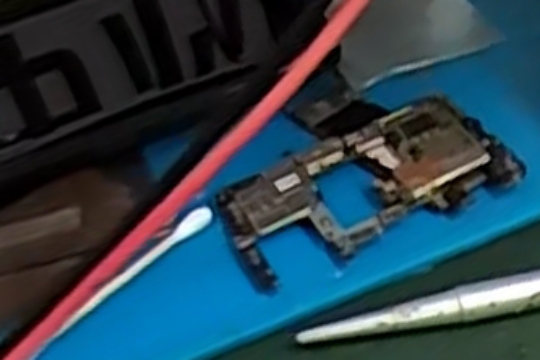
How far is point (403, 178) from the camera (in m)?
0.309
